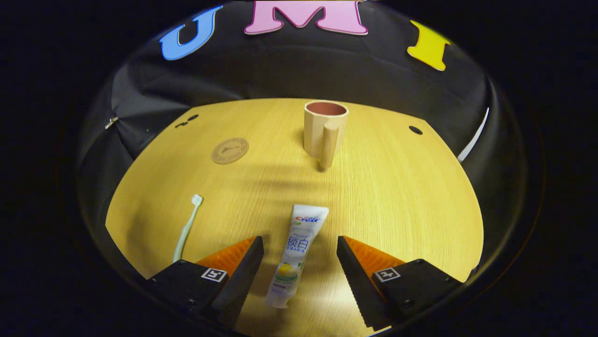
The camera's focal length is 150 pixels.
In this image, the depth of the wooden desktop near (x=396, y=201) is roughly 22.0 centimeters.
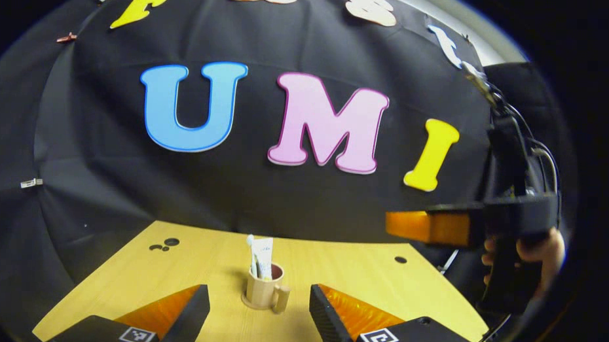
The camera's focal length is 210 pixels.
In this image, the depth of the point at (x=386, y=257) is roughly 67.7 centimeters.
